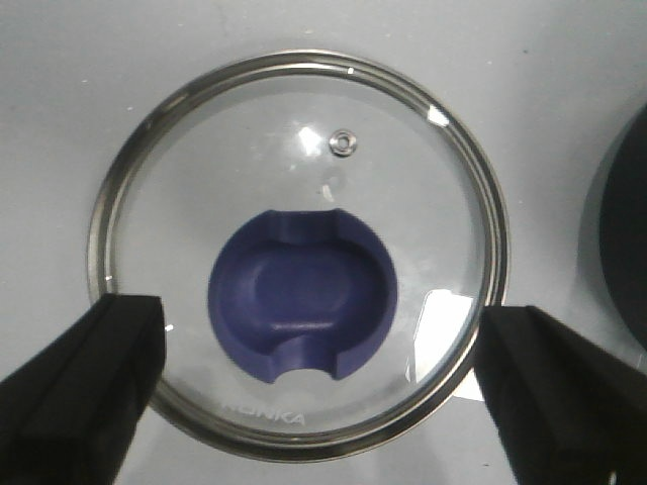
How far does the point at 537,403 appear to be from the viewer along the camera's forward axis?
3.10 inches

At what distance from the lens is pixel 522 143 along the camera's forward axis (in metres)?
0.216

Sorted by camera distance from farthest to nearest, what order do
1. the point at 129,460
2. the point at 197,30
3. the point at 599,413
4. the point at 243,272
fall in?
the point at 129,460, the point at 197,30, the point at 243,272, the point at 599,413

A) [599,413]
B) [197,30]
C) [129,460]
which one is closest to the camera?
[599,413]

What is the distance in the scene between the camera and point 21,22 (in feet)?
0.652

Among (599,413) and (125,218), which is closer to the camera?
(599,413)

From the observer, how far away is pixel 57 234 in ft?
0.688

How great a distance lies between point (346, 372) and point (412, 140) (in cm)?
10.2

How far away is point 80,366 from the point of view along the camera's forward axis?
3.11 inches

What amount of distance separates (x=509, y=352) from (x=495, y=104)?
148 mm

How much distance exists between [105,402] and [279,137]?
0.150 m

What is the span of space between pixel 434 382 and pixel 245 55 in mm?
164

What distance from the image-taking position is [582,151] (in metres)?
0.217

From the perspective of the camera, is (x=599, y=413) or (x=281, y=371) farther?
(x=281, y=371)

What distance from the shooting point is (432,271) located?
22.1cm

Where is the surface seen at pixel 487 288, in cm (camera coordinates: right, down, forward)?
(7.2, 3.0, 22.0)

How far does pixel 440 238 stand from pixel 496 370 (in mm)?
127

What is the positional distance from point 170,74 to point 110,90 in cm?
2.5

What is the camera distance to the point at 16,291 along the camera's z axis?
21.1 centimetres

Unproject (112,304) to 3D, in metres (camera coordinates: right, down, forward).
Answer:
(-0.041, 0.016, 0.097)

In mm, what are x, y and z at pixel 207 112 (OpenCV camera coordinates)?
(-49, -45, 207)

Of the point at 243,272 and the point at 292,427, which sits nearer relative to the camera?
the point at 243,272

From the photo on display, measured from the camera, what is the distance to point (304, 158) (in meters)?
0.211
